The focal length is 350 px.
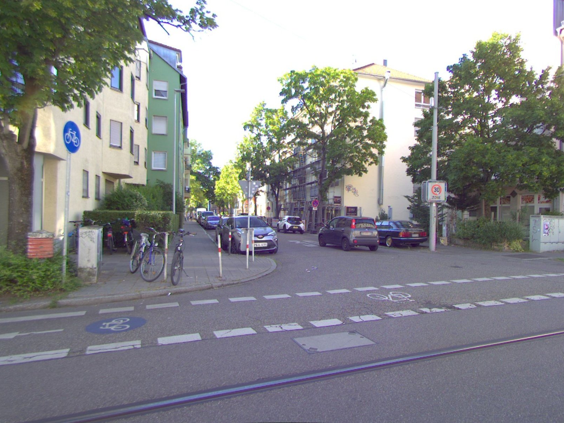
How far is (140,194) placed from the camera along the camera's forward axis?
1667 cm

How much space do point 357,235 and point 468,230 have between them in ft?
22.6

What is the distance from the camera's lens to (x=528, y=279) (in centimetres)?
817

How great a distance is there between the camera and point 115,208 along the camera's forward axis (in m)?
13.7

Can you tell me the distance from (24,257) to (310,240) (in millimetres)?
14471

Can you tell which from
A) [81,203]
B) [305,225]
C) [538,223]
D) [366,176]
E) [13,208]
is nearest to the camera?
[13,208]

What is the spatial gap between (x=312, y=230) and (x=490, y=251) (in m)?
16.6

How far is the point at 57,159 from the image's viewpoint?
1119cm

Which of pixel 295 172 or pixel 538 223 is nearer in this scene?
pixel 538 223

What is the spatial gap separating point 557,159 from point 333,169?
56.4ft

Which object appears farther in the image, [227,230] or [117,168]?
[117,168]

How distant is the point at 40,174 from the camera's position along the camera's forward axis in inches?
432

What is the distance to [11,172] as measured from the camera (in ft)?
21.1

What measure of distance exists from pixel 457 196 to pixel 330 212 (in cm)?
1258

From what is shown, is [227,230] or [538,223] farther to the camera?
[538,223]

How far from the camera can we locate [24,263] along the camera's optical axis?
20.2ft

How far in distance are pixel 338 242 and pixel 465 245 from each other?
683 centimetres

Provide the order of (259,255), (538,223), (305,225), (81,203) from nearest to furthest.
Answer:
(259,255) < (81,203) < (538,223) < (305,225)

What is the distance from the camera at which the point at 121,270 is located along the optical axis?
8157mm

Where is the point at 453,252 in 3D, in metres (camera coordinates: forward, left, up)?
(14.49, -7.24, -1.68)

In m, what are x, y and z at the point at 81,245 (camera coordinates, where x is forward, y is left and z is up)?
(6.94, 3.96, -0.65)

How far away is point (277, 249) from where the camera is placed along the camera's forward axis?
48.0ft

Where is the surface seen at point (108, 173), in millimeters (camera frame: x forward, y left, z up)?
(18229, 8973, 1909)
